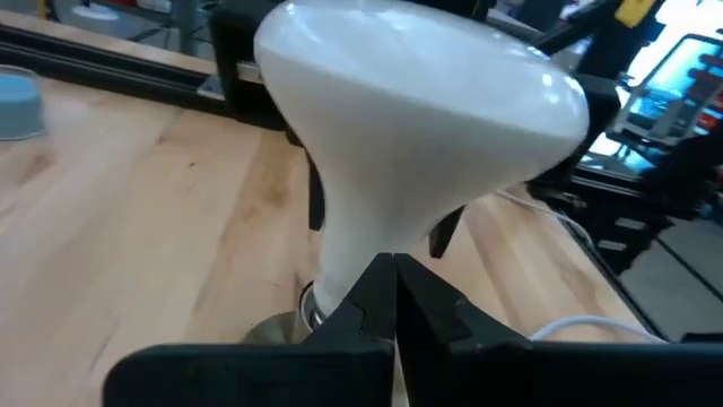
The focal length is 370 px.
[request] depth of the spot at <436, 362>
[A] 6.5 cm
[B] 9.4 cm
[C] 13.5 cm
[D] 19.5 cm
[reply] A
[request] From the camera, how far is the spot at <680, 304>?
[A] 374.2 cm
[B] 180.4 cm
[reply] B
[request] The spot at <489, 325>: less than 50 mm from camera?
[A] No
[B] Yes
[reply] A
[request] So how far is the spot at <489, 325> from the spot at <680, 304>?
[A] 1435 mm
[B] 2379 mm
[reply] B
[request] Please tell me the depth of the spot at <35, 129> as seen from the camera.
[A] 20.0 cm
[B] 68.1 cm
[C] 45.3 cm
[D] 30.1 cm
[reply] D
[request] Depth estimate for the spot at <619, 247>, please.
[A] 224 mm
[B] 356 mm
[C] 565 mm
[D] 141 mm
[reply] C
